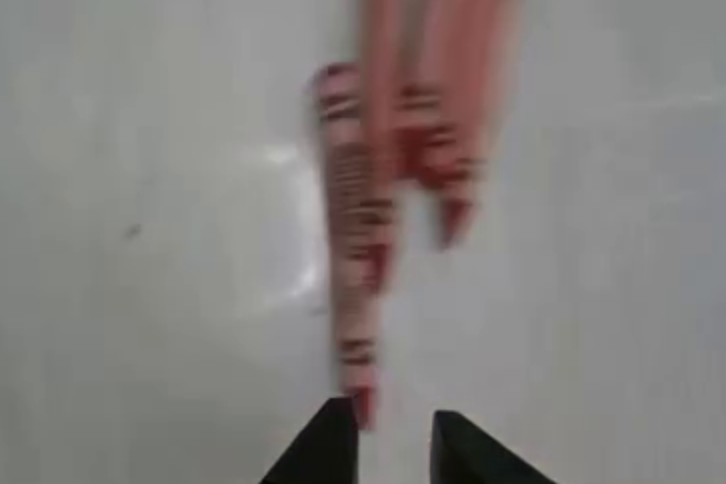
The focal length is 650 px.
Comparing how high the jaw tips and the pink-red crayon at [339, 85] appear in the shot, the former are lower.
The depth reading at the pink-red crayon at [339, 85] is 16.0 cm.
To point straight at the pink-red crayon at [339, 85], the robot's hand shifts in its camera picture up.
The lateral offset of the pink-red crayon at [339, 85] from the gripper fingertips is 1.0 cm left.
